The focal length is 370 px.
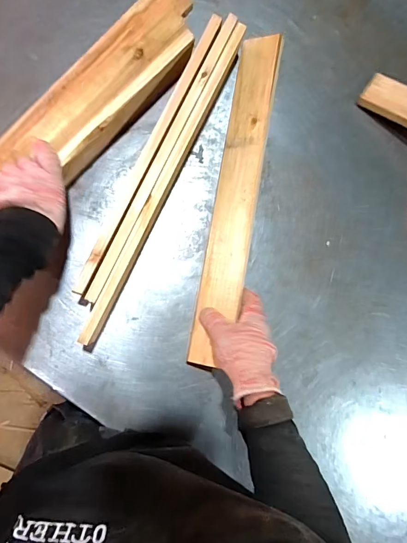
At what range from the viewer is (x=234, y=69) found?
0.58 m

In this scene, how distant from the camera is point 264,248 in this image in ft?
1.85

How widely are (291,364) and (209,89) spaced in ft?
1.33

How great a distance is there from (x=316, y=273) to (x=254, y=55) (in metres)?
0.34

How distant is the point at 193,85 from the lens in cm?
50.4

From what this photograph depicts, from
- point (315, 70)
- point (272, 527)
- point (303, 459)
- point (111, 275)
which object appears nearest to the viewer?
point (272, 527)

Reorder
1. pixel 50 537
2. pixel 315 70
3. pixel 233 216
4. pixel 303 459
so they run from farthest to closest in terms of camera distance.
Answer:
pixel 315 70, pixel 233 216, pixel 303 459, pixel 50 537

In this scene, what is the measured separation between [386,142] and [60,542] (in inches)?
26.00

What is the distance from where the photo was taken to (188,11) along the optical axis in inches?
22.18

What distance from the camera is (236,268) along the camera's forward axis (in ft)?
1.67

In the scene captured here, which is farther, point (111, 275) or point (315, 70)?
point (315, 70)

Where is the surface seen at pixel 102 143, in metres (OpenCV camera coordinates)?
(-0.146, -0.185, 0.537)

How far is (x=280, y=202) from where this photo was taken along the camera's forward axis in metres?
0.57

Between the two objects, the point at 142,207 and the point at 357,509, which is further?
the point at 357,509

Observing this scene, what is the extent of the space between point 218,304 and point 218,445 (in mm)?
202

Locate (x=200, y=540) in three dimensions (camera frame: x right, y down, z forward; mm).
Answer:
(-2, 139, 192)

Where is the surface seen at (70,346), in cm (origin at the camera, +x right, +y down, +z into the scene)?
(-18.5, 10.4, 51.6)

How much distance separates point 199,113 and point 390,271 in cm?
37.7

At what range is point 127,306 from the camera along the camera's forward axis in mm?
533

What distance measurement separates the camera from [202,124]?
0.57 metres

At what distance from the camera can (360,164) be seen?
59.1 centimetres

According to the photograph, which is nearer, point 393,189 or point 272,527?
point 272,527

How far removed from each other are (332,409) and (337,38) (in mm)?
585
